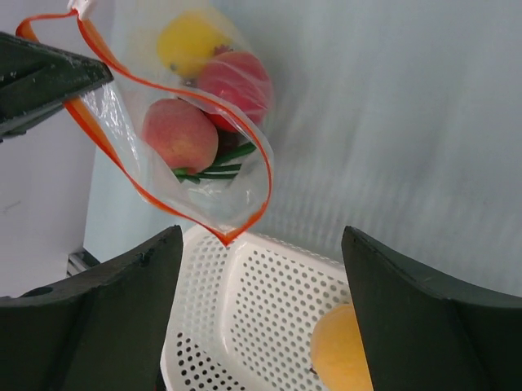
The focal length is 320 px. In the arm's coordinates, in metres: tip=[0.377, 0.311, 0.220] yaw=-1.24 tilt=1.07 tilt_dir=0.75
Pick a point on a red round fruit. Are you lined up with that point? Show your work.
Red round fruit: at (236, 81)
Going straight down, the gripper lands at: (387, 220)
Gap right in the image ≈ -0.104 m
Gap up in the image ≈ 0.131 m
Image right, in the arm's axes = (cos(yaw), sin(yaw)) = (cos(-1.24), sin(-1.24)) = (0.325, -0.946)
Image up, in the arm's axes = (-sin(yaw), cos(yaw)) = (0.946, 0.325)
Move = gap right · image right + gap up · image up = -0.104 · (0.325, -0.946) + 0.131 · (0.946, 0.325) = (0.090, 0.141) m
Goal = tip + move = (0.377, 0.311) + (0.090, 0.141) = (0.467, 0.452) m
Length of the move = √(0.090² + 0.141²) = 0.167 m
Lined up (within 0.02 m)? 0.167 ≥ 0.02, so no
